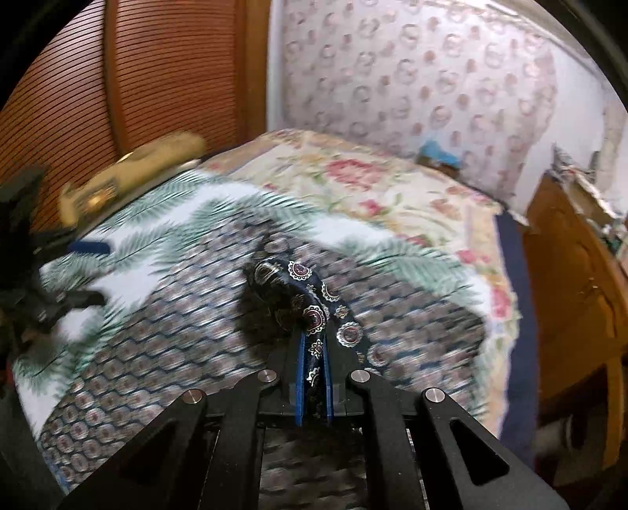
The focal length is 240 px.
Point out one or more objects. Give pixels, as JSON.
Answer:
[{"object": "slatted wooden door", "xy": [118, 86]}]

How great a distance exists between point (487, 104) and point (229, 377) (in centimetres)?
198.4

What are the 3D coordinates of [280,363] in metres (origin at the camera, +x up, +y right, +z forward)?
(-0.037, -0.013, 0.092)

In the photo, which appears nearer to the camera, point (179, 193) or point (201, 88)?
point (179, 193)

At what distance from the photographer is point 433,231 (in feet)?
2.481

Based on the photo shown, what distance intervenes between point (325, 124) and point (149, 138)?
146.7cm

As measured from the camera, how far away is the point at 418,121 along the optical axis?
141.9cm

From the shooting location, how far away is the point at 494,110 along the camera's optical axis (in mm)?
1063

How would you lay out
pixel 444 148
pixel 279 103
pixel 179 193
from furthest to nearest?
pixel 279 103 > pixel 444 148 > pixel 179 193

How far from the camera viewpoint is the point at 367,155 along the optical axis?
3.716 feet

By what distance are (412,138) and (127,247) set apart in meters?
1.874

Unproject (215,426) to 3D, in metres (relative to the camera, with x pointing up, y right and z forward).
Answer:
(-0.052, -0.032, 0.064)

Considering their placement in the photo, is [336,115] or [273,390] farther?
[336,115]

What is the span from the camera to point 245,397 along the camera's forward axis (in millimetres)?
72

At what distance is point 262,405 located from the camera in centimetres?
7.2

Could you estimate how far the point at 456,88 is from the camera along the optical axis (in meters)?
1.113

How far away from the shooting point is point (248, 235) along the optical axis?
0.879 ft

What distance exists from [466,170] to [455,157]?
153 millimetres
